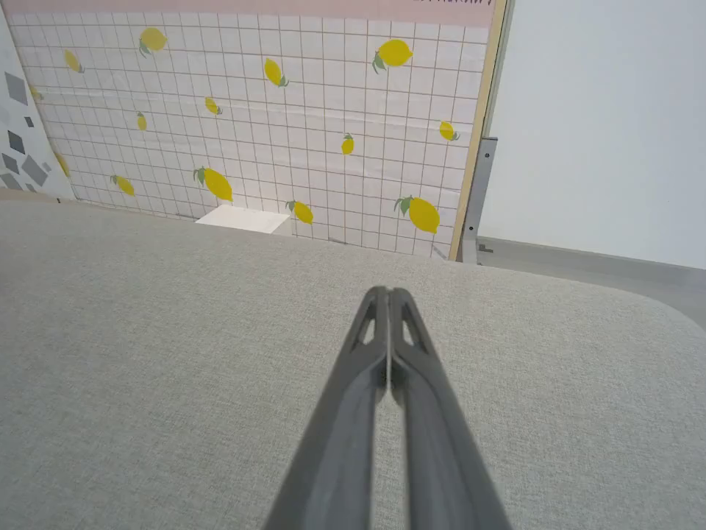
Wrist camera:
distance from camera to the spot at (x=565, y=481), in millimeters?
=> 222
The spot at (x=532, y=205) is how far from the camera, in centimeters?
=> 90.8
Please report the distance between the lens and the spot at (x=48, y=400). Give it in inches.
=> 10.1
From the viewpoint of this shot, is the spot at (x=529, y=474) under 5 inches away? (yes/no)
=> no
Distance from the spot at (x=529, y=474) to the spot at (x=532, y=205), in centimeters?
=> 81.9
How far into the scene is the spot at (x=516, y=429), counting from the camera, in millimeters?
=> 250
